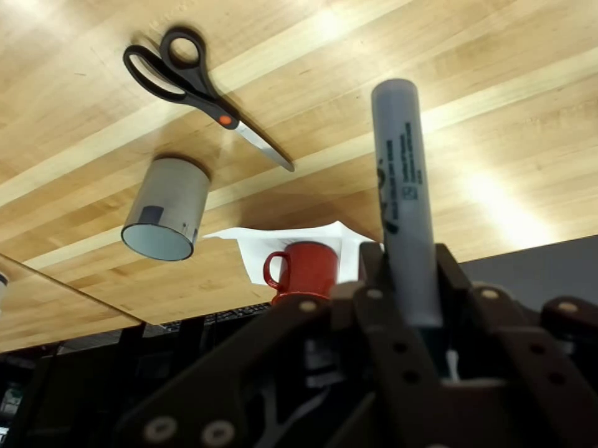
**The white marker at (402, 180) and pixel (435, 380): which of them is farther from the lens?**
the white marker at (402, 180)

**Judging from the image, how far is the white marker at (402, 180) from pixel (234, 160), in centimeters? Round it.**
around 37 cm

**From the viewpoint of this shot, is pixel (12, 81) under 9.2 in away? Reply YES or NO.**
NO

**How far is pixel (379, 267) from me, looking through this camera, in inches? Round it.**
around 6 in

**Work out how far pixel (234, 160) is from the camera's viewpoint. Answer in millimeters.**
around 503 mm

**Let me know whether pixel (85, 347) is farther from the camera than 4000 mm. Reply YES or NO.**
NO

